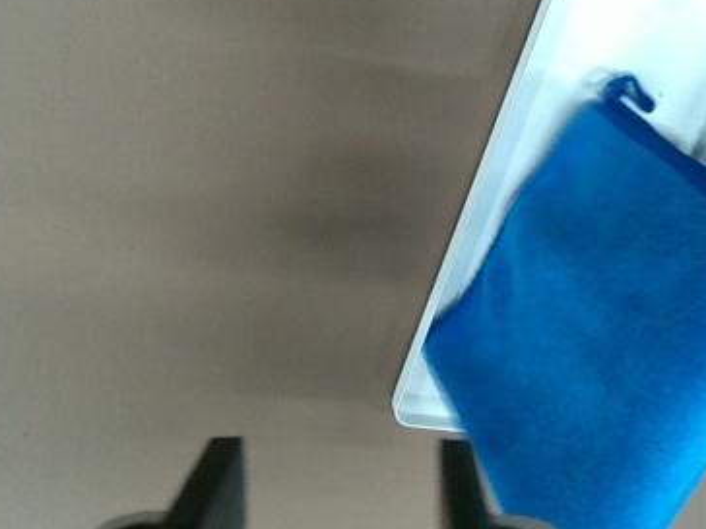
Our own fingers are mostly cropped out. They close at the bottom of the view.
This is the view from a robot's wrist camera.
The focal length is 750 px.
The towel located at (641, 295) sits 129 millimeters from the gripper's fingertips.
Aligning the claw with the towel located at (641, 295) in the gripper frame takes 93 millimeters right and 33 millimeters up.
